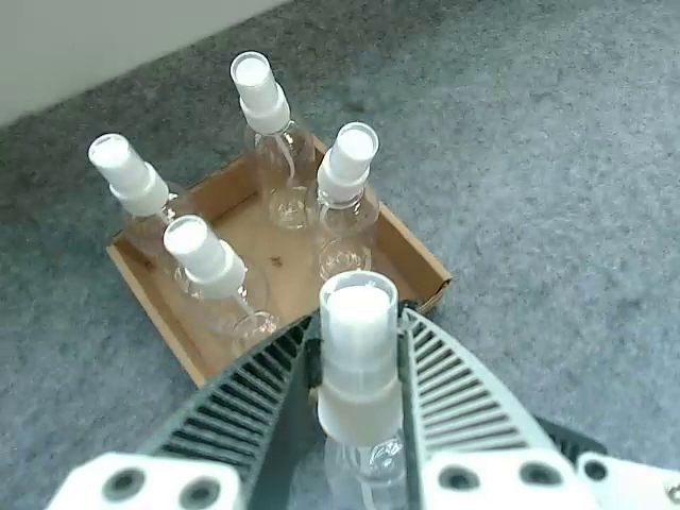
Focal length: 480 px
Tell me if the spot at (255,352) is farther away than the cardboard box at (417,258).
no
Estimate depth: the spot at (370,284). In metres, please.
about 0.130 m
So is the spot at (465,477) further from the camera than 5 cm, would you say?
yes
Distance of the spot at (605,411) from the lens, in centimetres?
about 29.2 cm
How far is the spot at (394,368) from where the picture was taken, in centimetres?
about 12.9 cm
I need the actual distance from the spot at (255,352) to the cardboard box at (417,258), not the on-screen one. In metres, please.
about 0.196 m
